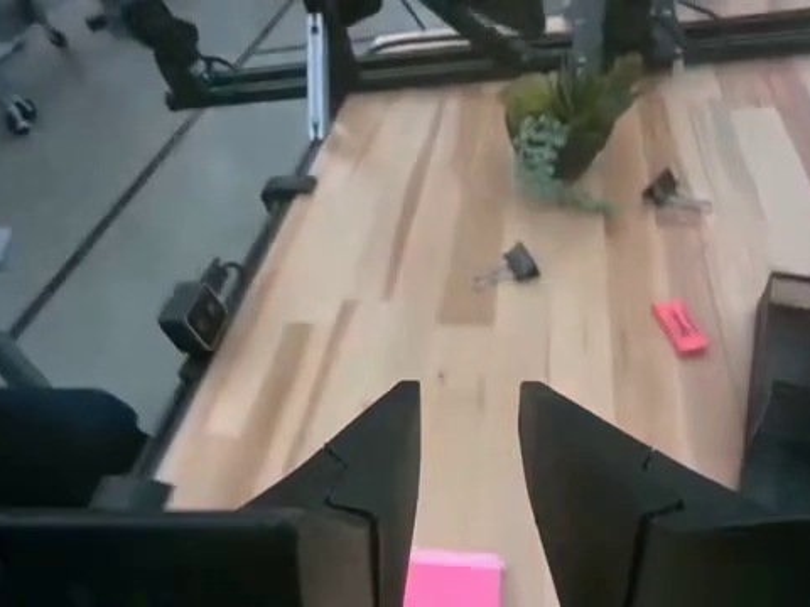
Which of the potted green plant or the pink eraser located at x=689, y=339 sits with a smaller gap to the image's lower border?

The pink eraser

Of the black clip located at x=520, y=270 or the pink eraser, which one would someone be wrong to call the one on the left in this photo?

The pink eraser

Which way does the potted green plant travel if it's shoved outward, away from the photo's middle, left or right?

Right

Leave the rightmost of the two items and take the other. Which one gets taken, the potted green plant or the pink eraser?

The potted green plant

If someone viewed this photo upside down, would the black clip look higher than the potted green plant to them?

Yes

